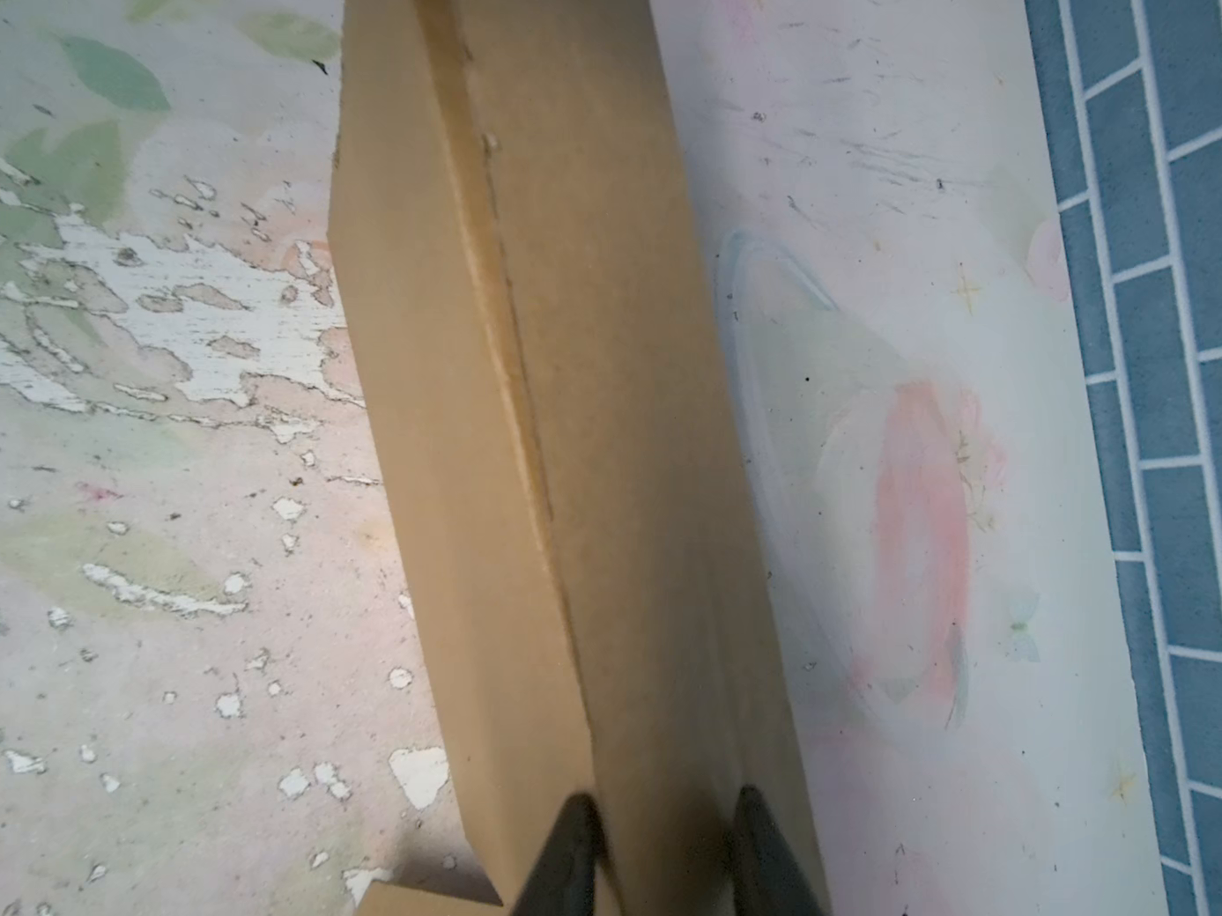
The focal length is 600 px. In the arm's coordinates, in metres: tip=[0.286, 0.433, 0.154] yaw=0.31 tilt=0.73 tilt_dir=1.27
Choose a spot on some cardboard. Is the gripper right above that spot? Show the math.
Cardboard: at (526, 294)
Going straight down, the gripper lands at: (649, 823)
Gap right in the picture ≈ -0.025 m
Gap up in the picture ≈ 0.072 m
Picture right, in the arm's axes = (cos(yaw), sin(yaw)) = (cos(0.31), sin(0.31)) = (0.952, 0.305)
Picture up, in the arm's axes = (-sin(yaw), cos(yaw)) = (-0.305, 0.952)
Move = gap right × picture right + gap up × picture up = -0.025 × (0.952, 0.305) + 0.072 × (-0.305, 0.952) = (-0.046, 0.061) m
New position = tip + move = (0.286, 0.433) + (-0.046, 0.061) = (0.240, 0.494) m
Distance to move = √((-0.046)² + 0.061²) = 0.076 m
Lined up (within 0.02 m)? 0.076 ≥ 0.02, so no
